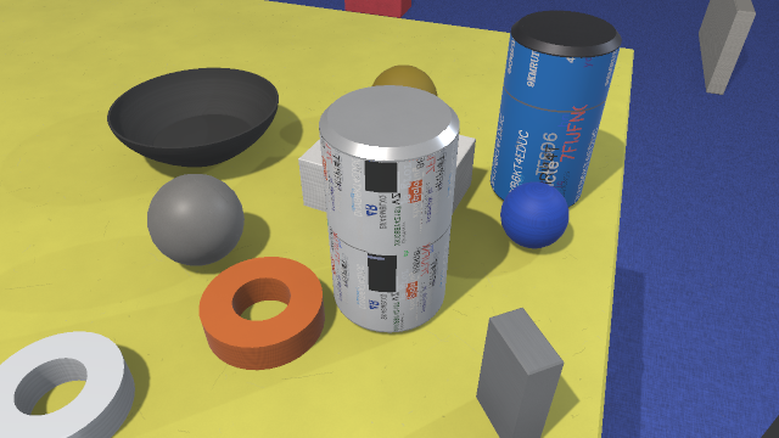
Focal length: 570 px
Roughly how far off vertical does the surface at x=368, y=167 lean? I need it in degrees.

Around 0 deg.

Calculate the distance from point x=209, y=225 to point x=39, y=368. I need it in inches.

Around 4.3 in.

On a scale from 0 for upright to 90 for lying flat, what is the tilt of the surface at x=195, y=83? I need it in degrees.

Around 30 deg.

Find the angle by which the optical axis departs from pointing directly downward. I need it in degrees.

Around 50 deg.

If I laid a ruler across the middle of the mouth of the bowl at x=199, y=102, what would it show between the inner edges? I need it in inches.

Around 4.9 in.

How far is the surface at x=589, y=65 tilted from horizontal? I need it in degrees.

Around 90 deg.

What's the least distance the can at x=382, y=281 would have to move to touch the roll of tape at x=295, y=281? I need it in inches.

Around 0.3 in.

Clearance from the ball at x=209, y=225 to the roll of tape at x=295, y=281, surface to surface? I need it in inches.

Around 0.5 in.

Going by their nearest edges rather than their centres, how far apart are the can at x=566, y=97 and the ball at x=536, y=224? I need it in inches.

Around 0.2 in.

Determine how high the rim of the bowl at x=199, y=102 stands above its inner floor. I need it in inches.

Around 1.2 in.

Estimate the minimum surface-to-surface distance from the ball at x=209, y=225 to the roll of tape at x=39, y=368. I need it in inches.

Around 2.3 in.

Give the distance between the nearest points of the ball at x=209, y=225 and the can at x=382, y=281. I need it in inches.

Around 2.5 in.

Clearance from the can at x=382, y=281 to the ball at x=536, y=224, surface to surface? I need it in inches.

Around 2.0 in.

